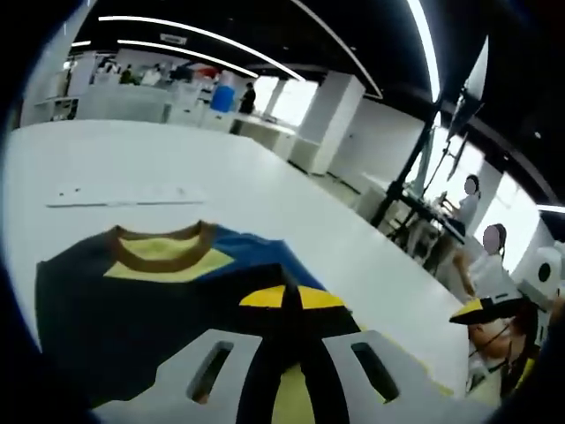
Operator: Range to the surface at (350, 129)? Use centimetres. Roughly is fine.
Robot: approximately 454 cm
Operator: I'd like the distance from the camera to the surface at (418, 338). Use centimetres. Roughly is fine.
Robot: approximately 18 cm
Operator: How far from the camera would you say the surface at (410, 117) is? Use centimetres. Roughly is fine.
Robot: approximately 358 cm
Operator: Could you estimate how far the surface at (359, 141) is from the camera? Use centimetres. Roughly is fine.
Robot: approximately 442 cm
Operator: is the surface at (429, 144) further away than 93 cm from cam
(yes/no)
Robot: no
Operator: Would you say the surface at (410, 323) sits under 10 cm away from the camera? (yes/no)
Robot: no
